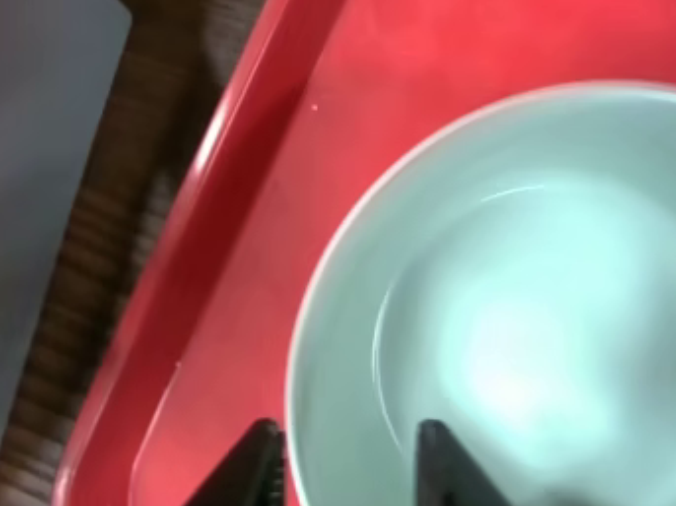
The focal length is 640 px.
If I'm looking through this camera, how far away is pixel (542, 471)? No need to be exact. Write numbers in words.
sixteen centimetres
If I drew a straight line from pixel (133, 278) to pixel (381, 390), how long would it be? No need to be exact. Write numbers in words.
seven centimetres
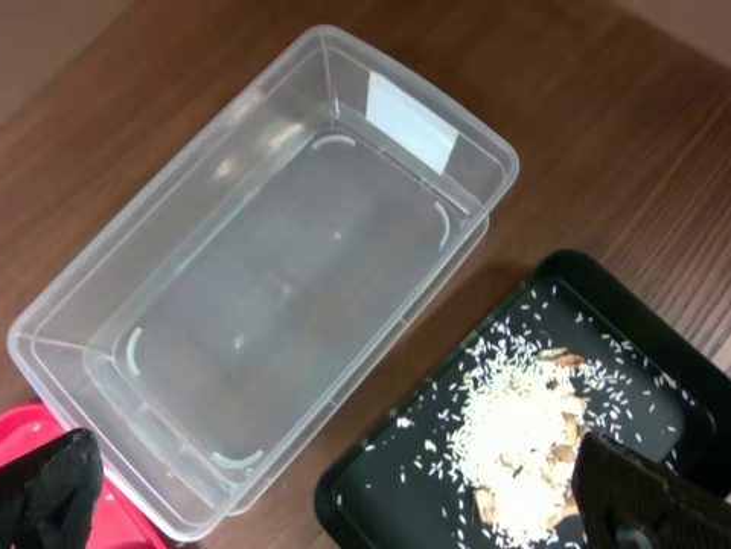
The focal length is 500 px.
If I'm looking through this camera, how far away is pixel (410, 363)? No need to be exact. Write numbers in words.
thirty-nine centimetres
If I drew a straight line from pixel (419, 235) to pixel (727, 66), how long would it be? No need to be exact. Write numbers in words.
thirty-two centimetres
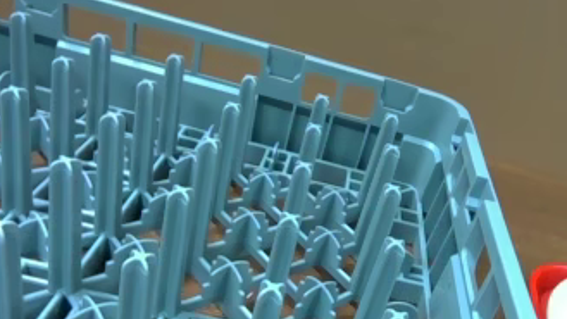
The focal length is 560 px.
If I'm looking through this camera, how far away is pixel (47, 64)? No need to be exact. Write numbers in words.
forty-seven centimetres
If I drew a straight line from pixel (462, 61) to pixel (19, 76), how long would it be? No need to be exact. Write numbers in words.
thirty-nine centimetres
